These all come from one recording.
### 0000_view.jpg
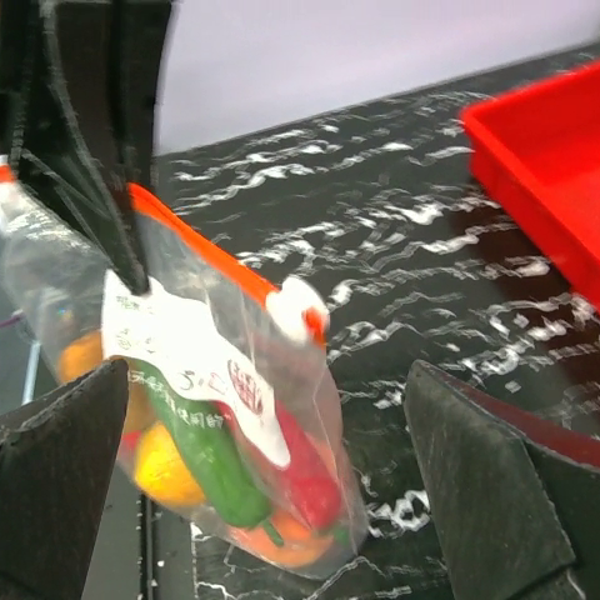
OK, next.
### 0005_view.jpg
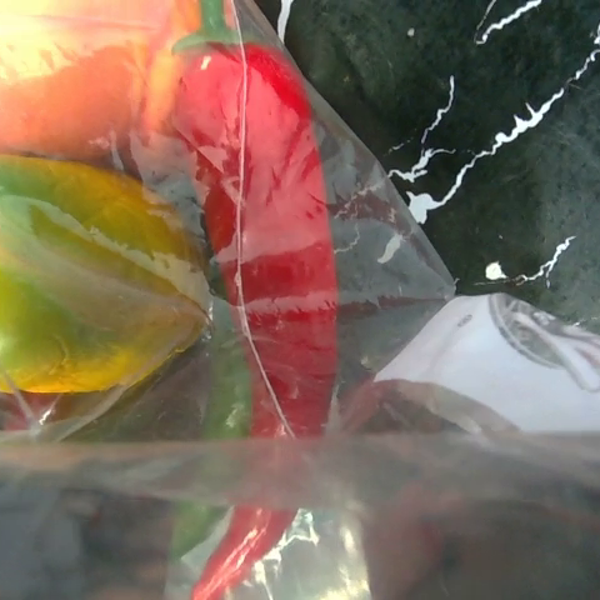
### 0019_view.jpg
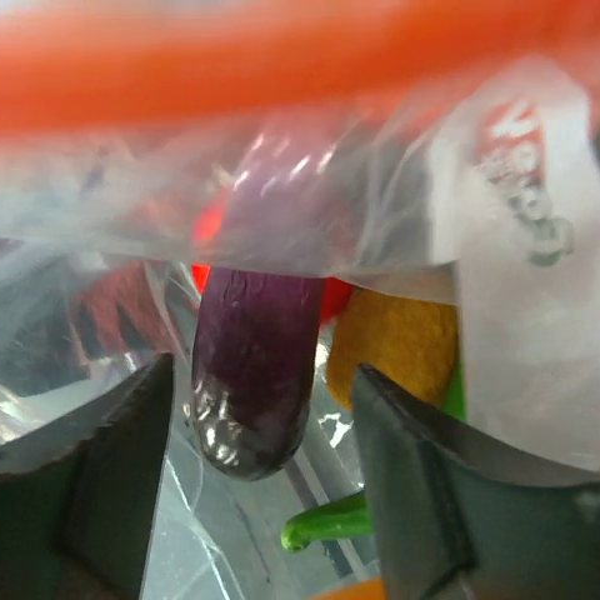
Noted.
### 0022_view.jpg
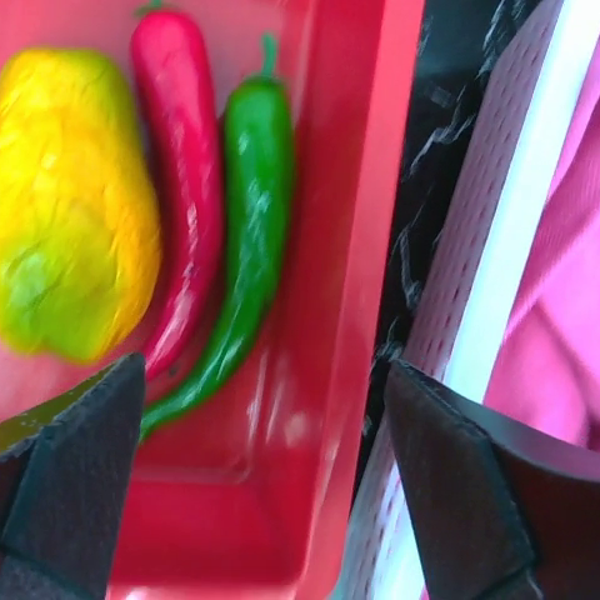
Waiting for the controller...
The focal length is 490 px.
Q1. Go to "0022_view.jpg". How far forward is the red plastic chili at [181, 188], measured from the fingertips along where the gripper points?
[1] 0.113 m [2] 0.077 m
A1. 2

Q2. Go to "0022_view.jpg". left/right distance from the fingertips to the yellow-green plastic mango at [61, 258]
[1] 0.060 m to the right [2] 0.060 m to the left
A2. 2

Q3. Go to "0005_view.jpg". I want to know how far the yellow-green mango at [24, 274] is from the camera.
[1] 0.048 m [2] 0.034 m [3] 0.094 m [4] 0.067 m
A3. 3

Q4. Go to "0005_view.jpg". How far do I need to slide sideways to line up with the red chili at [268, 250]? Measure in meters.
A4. 0.002 m to the right

